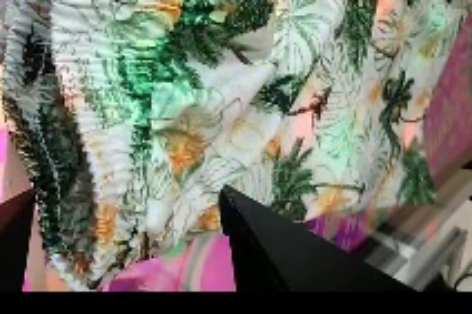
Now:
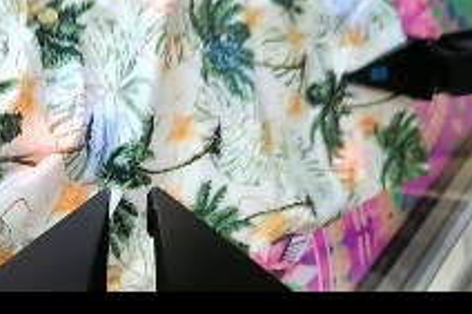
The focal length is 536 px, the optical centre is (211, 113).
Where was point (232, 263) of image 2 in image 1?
on the gripper
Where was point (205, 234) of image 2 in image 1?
on the gripper
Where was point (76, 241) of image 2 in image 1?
on the gripper
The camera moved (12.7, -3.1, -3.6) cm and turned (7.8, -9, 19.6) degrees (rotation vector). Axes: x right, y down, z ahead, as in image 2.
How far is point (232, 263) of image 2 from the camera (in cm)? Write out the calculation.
In image 1: it moves with the camera, so can't triangulate
Estimated depth ~ 11.1 cm
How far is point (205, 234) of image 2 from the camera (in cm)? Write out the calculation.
In image 1: it moves with the camera, so can't triangulate
Estimated depth ~ 12.7 cm
